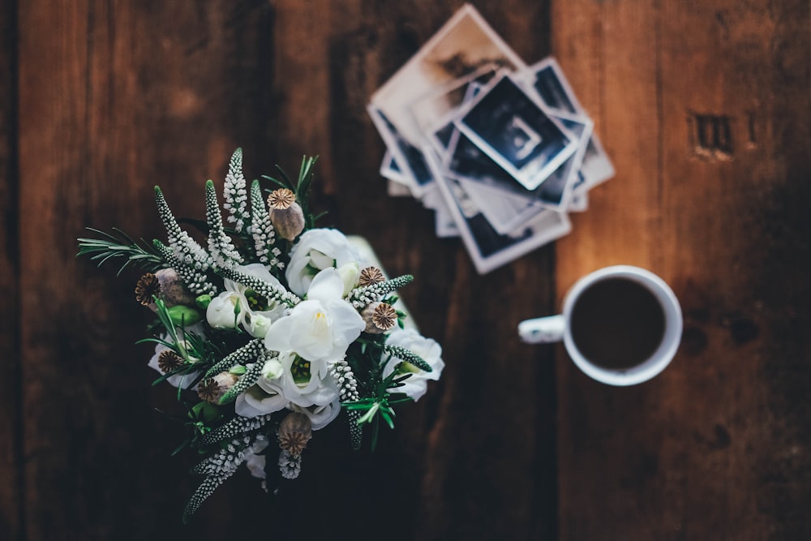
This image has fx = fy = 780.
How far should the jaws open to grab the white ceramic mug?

9.6cm

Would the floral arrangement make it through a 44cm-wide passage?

yes

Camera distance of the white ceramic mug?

63.8cm

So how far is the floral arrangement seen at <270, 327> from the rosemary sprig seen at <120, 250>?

11.9cm

